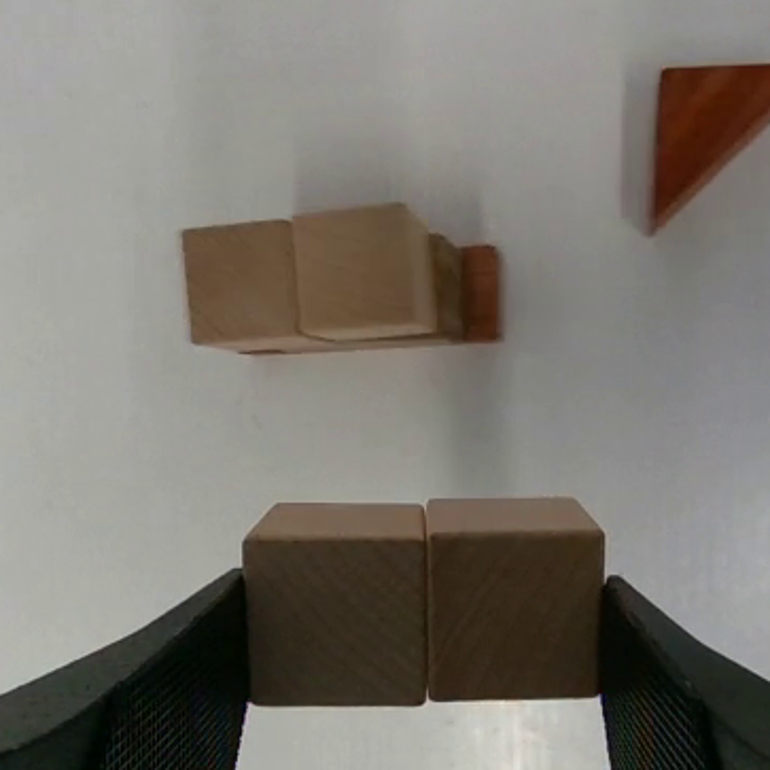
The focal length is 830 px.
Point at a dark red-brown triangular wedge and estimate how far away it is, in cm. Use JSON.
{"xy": [713, 109], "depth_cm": 23.2}
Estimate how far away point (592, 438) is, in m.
0.276
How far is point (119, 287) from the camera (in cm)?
29.9
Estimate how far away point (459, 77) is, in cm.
27.1
